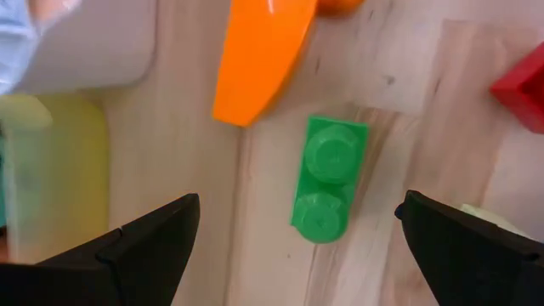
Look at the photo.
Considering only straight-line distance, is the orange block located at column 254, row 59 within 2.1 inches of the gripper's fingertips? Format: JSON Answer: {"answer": false}
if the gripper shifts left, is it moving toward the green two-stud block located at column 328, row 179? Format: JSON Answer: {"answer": false}
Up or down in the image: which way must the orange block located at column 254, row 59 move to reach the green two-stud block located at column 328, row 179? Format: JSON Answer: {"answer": "down"}
